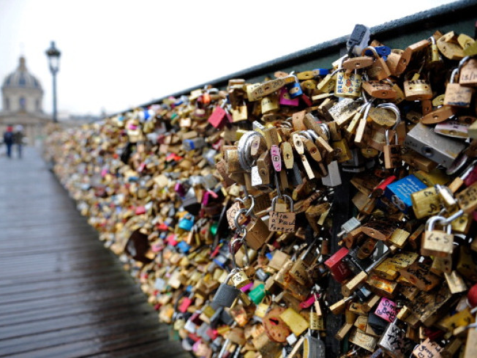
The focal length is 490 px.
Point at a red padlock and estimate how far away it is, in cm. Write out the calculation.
Position in the image: (339, 265)
Edges: (338, 250), (340, 282)
Span in pixels = √((340 − 338)² + (282 − 250)²) = 32 px
True span ≈ 4.9 cm
Distance = focal length × true span ÷ span in pixels = 490 × 4.9 ÷ 32 = 75.0 cm
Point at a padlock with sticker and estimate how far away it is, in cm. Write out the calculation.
Position in the image: (437, 239)
Edges: (436, 255), (438, 216)
Span in pixels = √((438 − 436)² + (255 − 216)²) = 39 px
True span ≈ 4.7 cm
Distance = focal length × true span ÷ span in pixels = 490 × 4.7 ÷ 39 = 59.1 cm
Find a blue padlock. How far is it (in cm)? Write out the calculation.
Position in the image: (404, 192)
Edges: (392, 203), (418, 178)
Span in pixels = √((418 − 392)² + (203 − 178)²) = 36 px
True span ≈ 4.9 cm
Distance = focal length × true span ÷ span in pixels = 490 × 4.9 ÷ 36 = 66.7 cm
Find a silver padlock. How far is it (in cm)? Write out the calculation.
Position in the image: (434, 145)
Edges: (407, 134), (458, 155)
Span in pixels = √((458 − 407)² + (155 − 134)²) = 55 px
True span ≈ 7.1 cm
Distance = focal length × true span ÷ span in pixels = 490 × 7.1 ÷ 55 = 63.3 cm
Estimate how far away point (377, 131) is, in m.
0.693
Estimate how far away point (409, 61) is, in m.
0.648
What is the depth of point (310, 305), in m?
0.851
